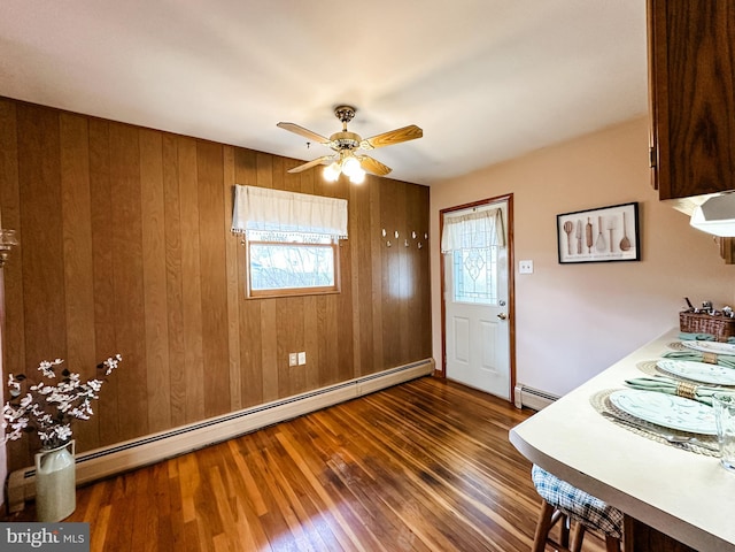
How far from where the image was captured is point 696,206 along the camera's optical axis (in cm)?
82

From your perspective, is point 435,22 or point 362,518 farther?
point 362,518

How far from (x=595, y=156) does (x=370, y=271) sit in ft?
7.20

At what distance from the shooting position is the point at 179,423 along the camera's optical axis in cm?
230

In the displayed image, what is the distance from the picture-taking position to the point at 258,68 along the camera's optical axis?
1.60m

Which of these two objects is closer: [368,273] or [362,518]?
[362,518]

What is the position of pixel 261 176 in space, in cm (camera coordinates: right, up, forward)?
(-93, 87, 266)

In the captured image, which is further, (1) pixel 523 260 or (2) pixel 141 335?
(1) pixel 523 260

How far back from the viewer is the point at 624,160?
2266 millimetres

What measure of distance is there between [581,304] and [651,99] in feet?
7.47

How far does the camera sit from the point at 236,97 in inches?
72.6

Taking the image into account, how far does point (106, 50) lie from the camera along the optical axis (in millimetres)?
1440

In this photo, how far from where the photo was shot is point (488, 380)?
3244 mm

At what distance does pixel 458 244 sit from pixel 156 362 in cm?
303

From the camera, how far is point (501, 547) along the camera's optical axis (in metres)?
1.45

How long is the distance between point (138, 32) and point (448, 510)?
110 inches

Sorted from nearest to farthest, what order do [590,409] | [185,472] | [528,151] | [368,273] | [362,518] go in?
[590,409], [362,518], [185,472], [528,151], [368,273]

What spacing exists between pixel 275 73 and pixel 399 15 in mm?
718

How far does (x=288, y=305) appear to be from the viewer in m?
2.83

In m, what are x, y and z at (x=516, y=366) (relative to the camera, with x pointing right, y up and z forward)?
(1.45, -0.88, 2.98)

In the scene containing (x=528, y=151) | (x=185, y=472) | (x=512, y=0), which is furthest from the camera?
(x=528, y=151)

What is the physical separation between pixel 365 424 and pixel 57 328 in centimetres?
227

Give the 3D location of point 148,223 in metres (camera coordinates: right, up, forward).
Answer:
(-1.57, 0.38, 2.20)
